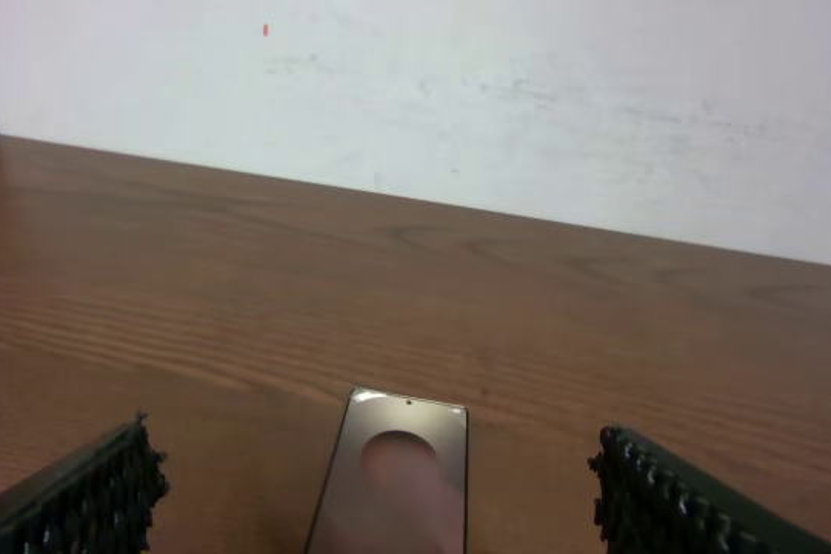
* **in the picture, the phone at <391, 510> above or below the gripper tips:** below
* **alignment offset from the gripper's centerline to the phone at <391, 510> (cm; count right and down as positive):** [0.2, 15.5]
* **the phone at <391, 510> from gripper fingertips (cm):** 19.2
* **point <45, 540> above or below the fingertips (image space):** below
